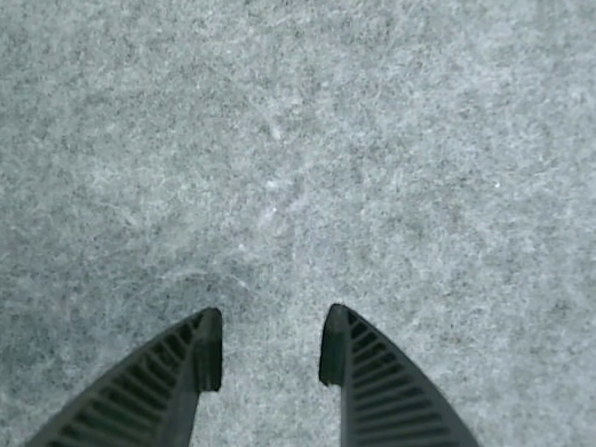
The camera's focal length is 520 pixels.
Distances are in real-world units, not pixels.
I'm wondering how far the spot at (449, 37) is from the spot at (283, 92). Approximately 55 mm
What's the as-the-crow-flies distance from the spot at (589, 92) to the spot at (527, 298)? Approximately 66 mm
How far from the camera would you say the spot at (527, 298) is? Approximately 161 mm
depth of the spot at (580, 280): Approximately 160 mm
